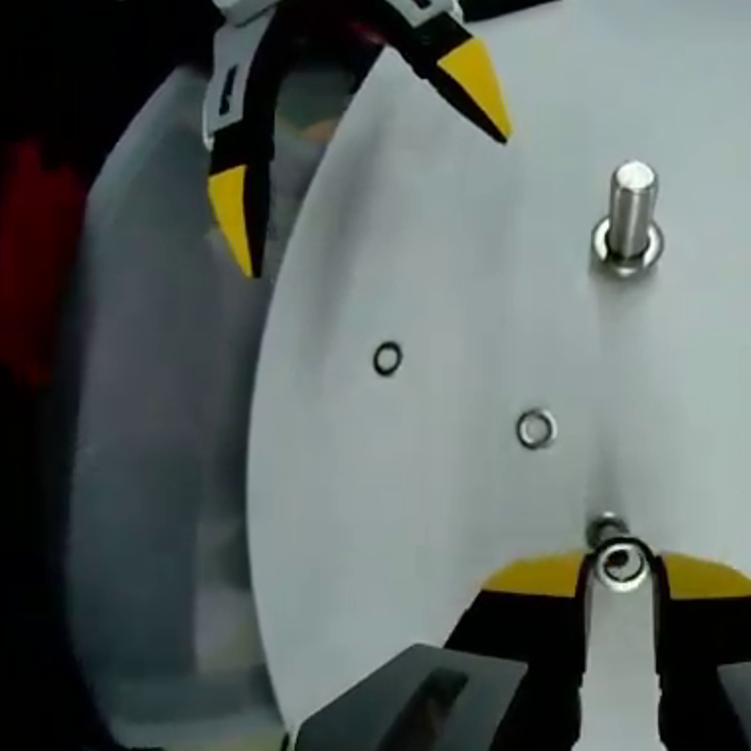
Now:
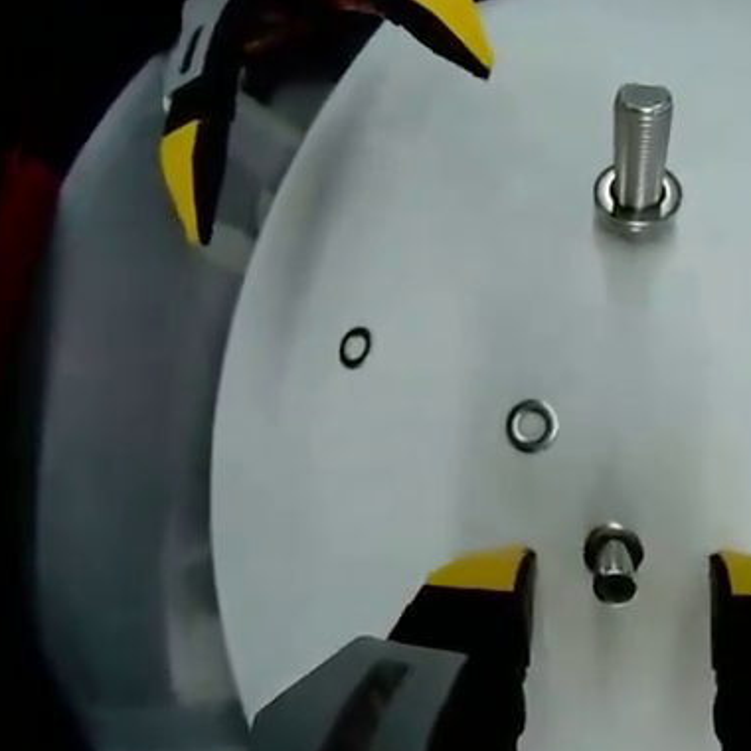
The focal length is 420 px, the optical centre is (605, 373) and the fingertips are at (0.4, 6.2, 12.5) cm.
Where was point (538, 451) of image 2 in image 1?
[541, 450]
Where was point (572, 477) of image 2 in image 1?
[570, 472]
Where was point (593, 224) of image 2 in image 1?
[589, 264]
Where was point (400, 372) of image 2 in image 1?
[427, 382]
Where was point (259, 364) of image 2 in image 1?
[296, 368]
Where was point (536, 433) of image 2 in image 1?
[540, 436]
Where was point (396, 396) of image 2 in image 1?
[422, 403]
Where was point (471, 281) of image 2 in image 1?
[486, 307]
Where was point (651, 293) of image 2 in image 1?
[635, 325]
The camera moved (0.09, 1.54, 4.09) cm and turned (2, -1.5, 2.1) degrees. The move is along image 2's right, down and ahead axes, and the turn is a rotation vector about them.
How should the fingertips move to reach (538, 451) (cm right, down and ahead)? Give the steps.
Same point in image 1: (541, 450)
Lens distortion: small
Without the rotation = (541, 450) rotated by (-2, 1.5, -2.1) degrees = (555, 467)
Disparity in x = 555 - 538 = 17 px
Pixels from centre = 555 - 605 = -50 px
Depth = (focal length * move right - pixels from centre * move ahead) / disparity = (420 * 0.09 - (-50) * 4.09) / 17 = (37.8 - (-204.5)) / 17 = 242.3 / 17 = 14.3 cm
Right of the camera = (x - centre x) * depth / focal length = (538 - 605) * 14.3 / 420 = -2.3 cm
Down from the camera = (y - centre y) * depth / focal length = (451 - 373) * 14.3 / 420 = 2.7 cm
Offset = (right, down, depth) - fingertips = (-2.3, 2.7, 14.3) - (0.4, 6.2, 12.5) = (-2.7, -3.5, 1.8) cm
Is that point where the fingertips would close? no
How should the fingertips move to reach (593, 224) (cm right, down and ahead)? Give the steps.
Same point in image 1: (589, 264)
Lens distortion: too large to triangulate
Depth by eye ~ 17.7 cm
Right of the camera ~ -0.5 cm
Down from the camera ~ -6.6 cm
Offset = (right, down, depth) - fingertips = (-0.5, -6.6, 17.7) - (0.4, 6.2, 12.5) = (-0.9, -12.8, 5.2) cm
Is that point where the fingertips would close? no
